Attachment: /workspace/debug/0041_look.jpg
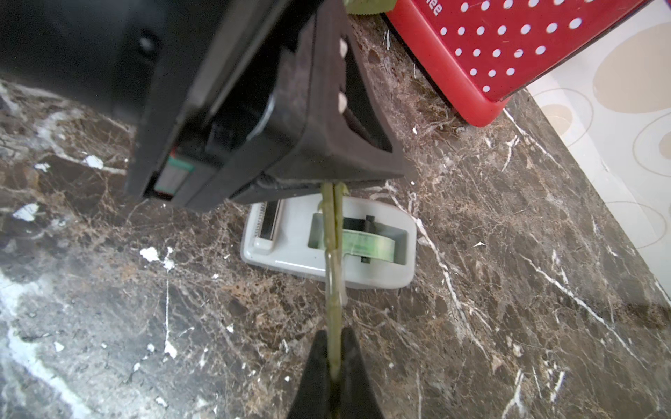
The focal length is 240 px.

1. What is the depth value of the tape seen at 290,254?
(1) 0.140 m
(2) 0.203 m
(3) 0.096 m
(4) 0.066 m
(1) 0.140 m
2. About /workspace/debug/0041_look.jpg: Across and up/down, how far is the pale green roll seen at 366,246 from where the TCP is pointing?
Right: 0.018 m; up: 0.006 m.
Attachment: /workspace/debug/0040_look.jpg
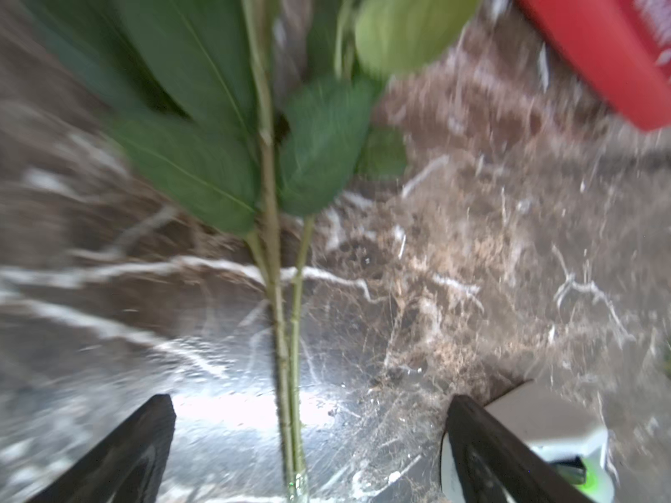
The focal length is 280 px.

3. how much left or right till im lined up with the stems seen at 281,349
Left: 0.015 m.
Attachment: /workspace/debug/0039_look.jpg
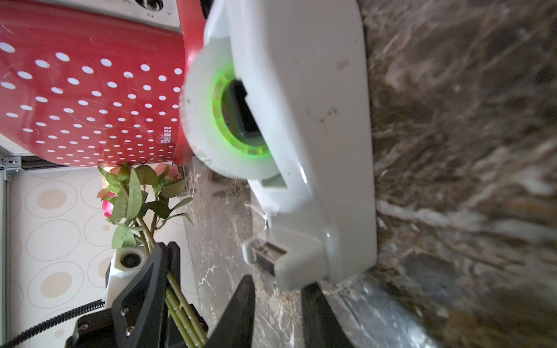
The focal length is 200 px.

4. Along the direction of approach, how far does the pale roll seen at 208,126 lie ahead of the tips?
0.009 m.
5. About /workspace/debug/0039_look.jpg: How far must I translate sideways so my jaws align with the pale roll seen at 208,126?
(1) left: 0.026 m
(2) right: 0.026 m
(1) left: 0.026 m
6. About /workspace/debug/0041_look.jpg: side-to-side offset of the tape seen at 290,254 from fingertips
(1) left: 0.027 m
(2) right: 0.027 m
(1) left: 0.027 m
